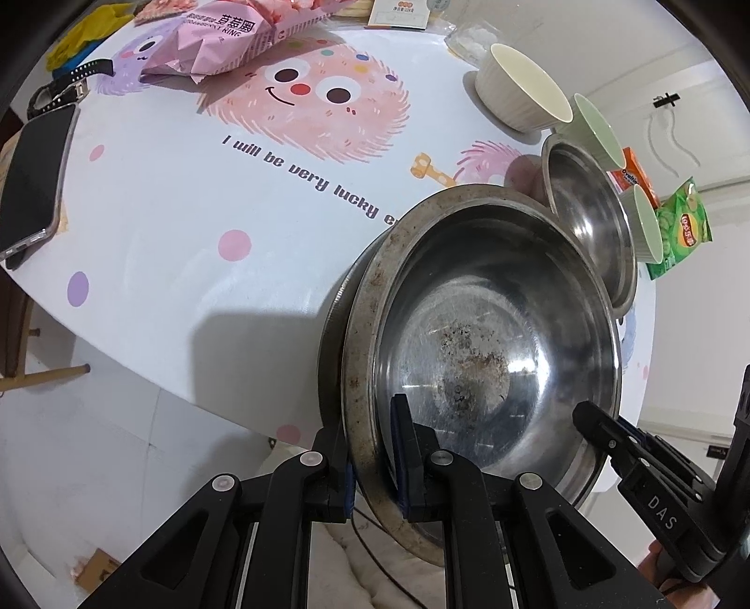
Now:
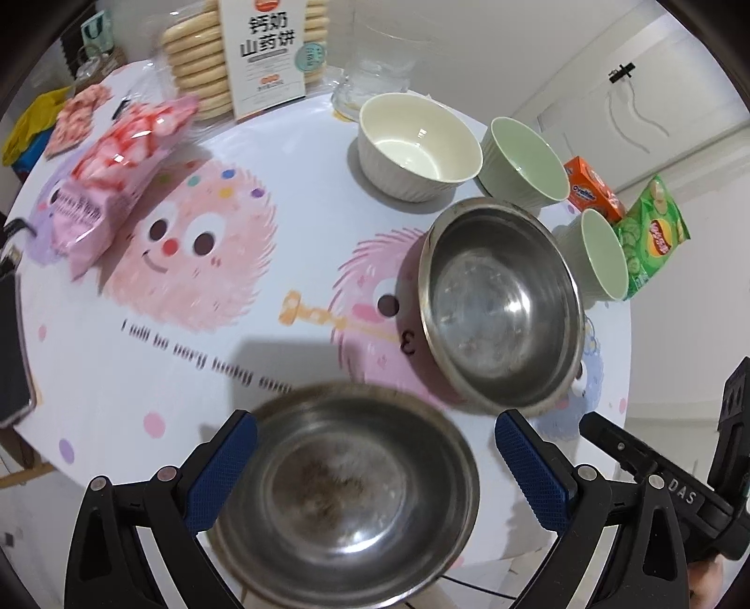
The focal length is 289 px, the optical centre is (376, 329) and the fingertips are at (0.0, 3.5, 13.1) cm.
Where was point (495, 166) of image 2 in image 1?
[572, 130]
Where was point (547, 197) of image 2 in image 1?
[614, 162]
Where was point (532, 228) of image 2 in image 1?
[603, 178]
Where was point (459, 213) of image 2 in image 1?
[560, 140]
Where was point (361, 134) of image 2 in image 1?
[487, 65]
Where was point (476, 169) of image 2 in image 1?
[569, 119]
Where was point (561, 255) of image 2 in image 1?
[621, 206]
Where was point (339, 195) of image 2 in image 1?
[457, 104]
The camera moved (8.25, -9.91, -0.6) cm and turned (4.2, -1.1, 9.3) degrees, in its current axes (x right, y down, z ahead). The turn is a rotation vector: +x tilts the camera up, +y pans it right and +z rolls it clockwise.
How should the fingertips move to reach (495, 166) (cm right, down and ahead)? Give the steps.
Match in image 1: (572, 130)
Lens distortion: too large to triangulate
Estimated depth ≈ 24.0 cm
Right of the camera ≈ 12.0 cm
Down from the camera ≈ -16.4 cm
From the fingertips = (right, down, depth) - fingertips = (12.0, -16.4, 24.0) - (0.0, 3.5, 13.1) = (12.0, -19.9, 10.9) cm
Would the fingertips close on that exact spot? no
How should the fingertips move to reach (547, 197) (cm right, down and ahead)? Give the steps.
Match in image 1: (614, 162)
Lens distortion: too large to triangulate
Estimated depth ≈ 23.1 cm
Right of the camera ≈ 17.1 cm
Down from the camera ≈ -13.3 cm
From the fingertips = (right, down, depth) - fingertips = (17.1, -13.3, 23.1) - (0.0, 3.5, 13.1) = (17.1, -16.8, 10.0) cm
Would the fingertips close on that exact spot? no
